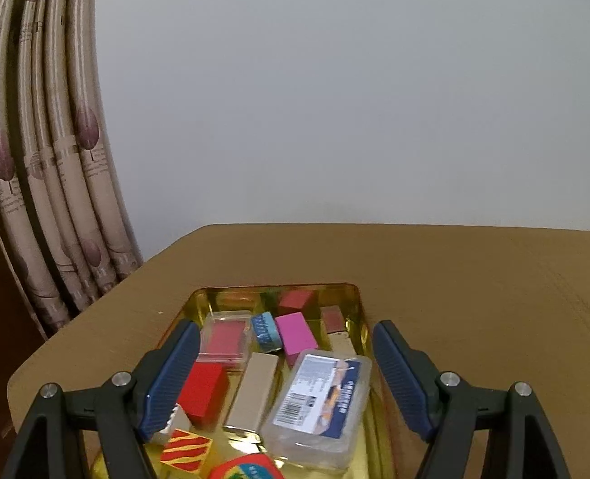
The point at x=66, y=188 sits 63 cm from the camera.
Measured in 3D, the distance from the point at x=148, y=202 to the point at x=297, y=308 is 59 cm.
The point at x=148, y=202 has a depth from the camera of 70 cm.
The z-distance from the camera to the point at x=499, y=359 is 20 cm.
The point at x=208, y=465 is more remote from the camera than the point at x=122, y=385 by 7 cm.
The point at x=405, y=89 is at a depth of 47 cm.
